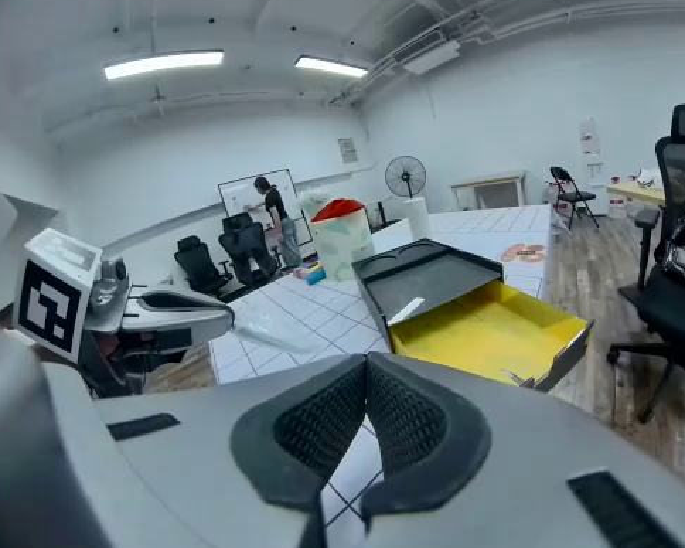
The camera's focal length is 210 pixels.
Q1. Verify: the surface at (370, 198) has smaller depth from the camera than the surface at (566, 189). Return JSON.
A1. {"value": false}

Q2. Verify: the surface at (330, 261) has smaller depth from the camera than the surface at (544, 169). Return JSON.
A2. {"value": true}

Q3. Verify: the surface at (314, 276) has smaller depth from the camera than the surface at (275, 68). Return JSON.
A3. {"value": true}

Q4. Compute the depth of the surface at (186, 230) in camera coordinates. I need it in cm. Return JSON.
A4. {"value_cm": 284}

